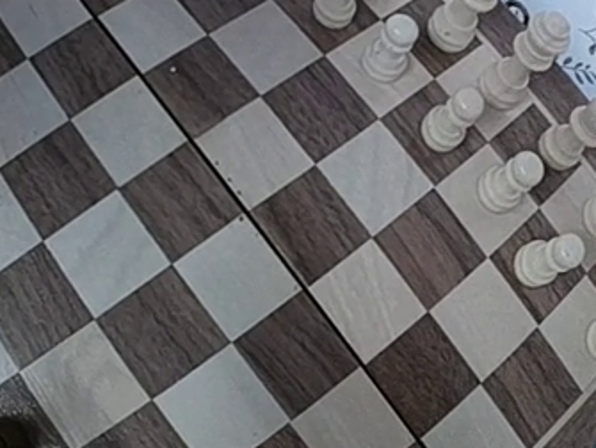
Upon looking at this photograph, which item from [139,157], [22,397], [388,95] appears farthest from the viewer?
[388,95]

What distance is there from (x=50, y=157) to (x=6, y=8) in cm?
6.6

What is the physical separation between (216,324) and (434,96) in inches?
4.44

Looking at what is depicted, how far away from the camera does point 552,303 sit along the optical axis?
203 mm

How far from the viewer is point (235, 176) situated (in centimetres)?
19.6

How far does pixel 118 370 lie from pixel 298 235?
70mm

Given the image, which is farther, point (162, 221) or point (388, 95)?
point (388, 95)

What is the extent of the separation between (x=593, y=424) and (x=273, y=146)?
0.15m

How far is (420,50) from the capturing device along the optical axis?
0.725 feet

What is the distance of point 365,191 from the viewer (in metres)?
0.20

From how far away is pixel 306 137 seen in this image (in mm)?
204

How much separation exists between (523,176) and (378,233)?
0.05 metres

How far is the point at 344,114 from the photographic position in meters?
0.21

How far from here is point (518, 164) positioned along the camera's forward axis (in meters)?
0.19

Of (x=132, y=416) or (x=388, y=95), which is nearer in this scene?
(x=132, y=416)

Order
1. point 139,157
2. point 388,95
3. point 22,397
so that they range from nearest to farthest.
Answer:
point 22,397
point 139,157
point 388,95

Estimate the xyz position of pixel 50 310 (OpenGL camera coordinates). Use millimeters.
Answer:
(-76, -27, -176)

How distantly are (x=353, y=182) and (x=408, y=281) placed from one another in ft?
0.12

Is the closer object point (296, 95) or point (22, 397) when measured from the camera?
point (22, 397)

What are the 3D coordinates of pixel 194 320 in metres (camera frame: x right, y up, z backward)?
(-0.031, -0.030, -0.182)

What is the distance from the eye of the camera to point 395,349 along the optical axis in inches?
7.47

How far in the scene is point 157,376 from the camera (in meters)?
0.18

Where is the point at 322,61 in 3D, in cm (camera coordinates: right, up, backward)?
(1.0, 5.8, -21.3)
